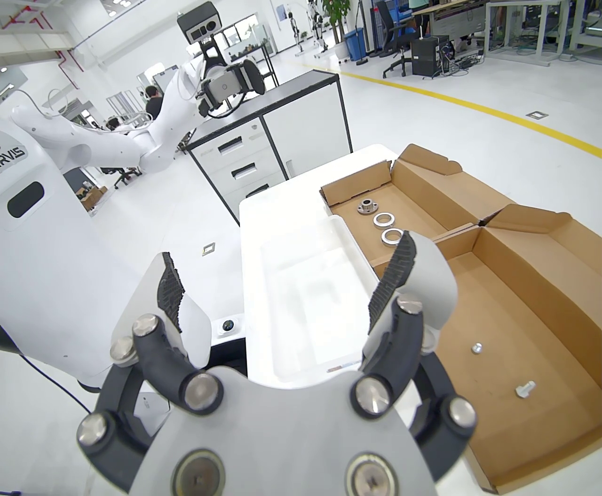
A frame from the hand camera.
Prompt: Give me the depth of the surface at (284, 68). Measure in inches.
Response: 198.0

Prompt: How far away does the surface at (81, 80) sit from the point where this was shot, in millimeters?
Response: 4966

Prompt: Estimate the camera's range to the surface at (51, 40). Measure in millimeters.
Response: 4212

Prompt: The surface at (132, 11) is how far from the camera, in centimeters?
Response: 439.7

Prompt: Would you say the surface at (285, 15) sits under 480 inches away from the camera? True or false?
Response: True.

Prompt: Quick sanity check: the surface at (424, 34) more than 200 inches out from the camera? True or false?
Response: False.

